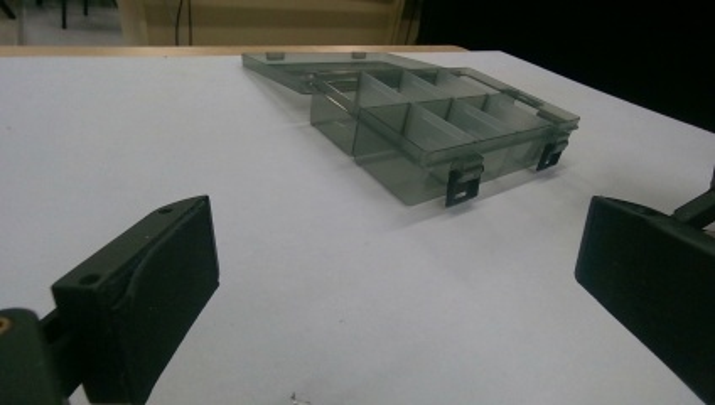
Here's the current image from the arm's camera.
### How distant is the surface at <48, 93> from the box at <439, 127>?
The straight-line distance between the box at <439, 127> and the surface at <48, 93> is 11.3 in.

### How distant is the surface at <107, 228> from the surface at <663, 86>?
The straight-line distance between the surface at <663, 86> and the surface at <107, 228> is 42.8 in.

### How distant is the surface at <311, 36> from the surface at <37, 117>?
The straight-line distance between the surface at <37, 117> and the surface at <311, 36> is 62.1 in.

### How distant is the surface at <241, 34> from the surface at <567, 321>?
The straight-line distance between the surface at <567, 321> and the surface at <241, 34> is 63.9 in.

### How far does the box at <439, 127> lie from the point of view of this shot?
The camera's distance to the box at <439, 127> comes out to 10.0 in.

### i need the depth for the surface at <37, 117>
Along the camera's viewing axis, the surface at <37, 117> is 9.5 in out.

